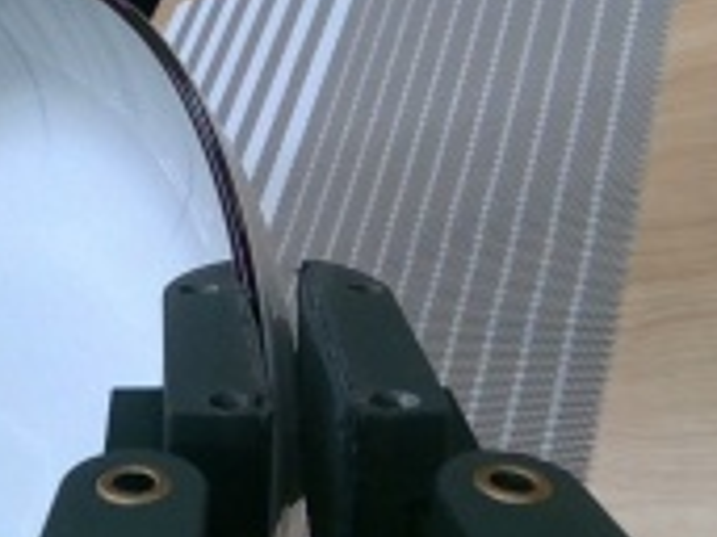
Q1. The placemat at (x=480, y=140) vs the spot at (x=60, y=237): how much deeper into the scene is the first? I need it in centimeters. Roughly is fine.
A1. It's 18 cm deeper.

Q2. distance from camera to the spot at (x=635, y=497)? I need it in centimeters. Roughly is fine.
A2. It's about 24 cm away.

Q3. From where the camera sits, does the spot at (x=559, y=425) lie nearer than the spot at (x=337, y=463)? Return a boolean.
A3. false

